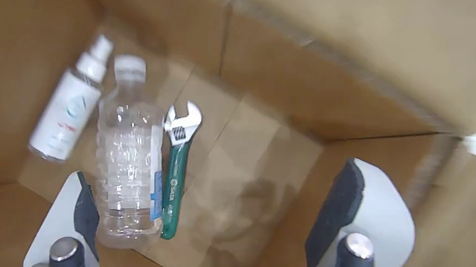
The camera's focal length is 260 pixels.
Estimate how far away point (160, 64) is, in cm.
28.5
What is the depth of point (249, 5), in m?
0.133
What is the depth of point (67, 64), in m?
0.268
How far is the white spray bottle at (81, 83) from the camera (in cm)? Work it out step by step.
True size ≈ 13.7 cm
Endpoints: (43, 158), (106, 38)
Size in pixels = √((106 − 43)² + (158 − 38)²) = 136 px
Distance = focal length × true size / size in pixels = 260 × 13.7 / 136 = 26.2 cm
